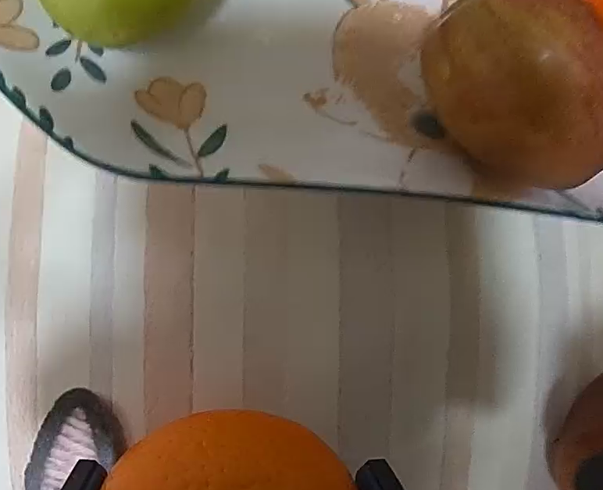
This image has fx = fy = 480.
Of the surface at (335,359) and the surface at (517,143), which lies nearer to the camera?
the surface at (517,143)
What is the distance between the camera and the surface at (396,328)?
5.8 inches
Between the surface at (396,328) and the surface at (28,160), how far is it?
5.1 inches
Let me know the depth of the surface at (433,451).
5.7 inches
